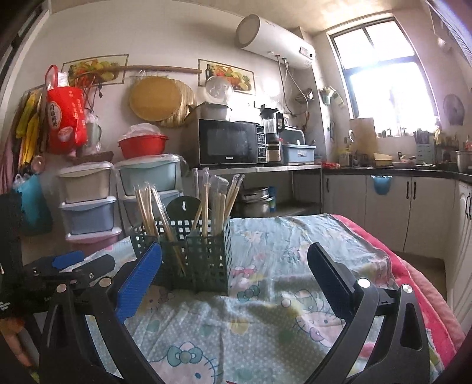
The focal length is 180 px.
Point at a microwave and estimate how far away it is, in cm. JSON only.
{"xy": [209, 141], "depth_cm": 94.1}
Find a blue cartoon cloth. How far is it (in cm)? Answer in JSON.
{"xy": [276, 327], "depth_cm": 18.2}
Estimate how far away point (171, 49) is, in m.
1.064
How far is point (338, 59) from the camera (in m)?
1.541
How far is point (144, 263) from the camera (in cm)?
8.6
